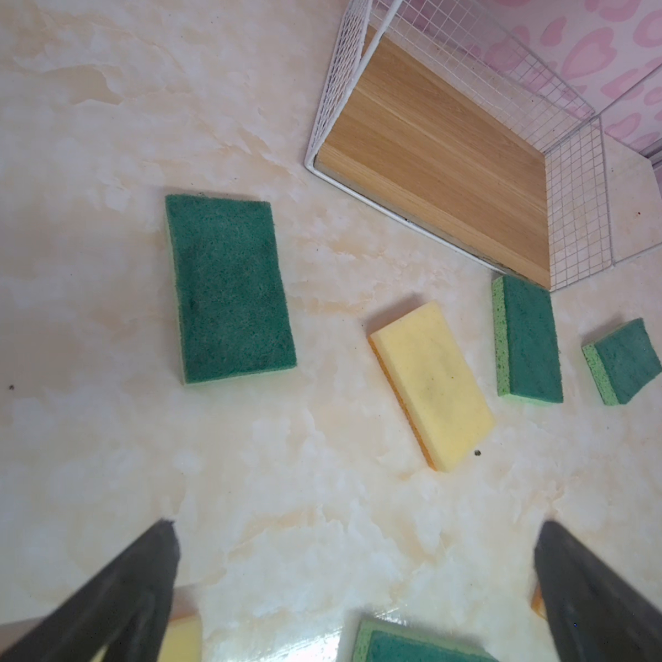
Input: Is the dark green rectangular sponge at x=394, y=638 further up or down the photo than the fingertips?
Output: In the photo, the dark green rectangular sponge at x=394, y=638 appears further down.
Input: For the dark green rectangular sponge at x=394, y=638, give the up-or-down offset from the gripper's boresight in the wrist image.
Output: In end-effector coordinates, the vertical delta from the gripper's pointing axis to the dark green rectangular sponge at x=394, y=638 is 18.1 centimeters down.
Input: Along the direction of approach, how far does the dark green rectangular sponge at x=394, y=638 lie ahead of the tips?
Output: The forward offset of the dark green rectangular sponge at x=394, y=638 from the gripper's fingertips along the approach axis is 6.7 centimeters.
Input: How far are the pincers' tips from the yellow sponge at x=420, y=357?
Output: Straight-line range from the fingertips to the yellow sponge at x=420, y=357: 21.3 centimeters.
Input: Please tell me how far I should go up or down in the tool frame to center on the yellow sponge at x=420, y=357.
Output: In the gripper's frame, the vertical correction needed to align with the yellow sponge at x=420, y=357 is 6.3 centimeters down.
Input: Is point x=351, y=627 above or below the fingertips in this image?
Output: Point x=351, y=627 appears below the fingertips in the image.
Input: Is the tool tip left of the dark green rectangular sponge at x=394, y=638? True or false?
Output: true
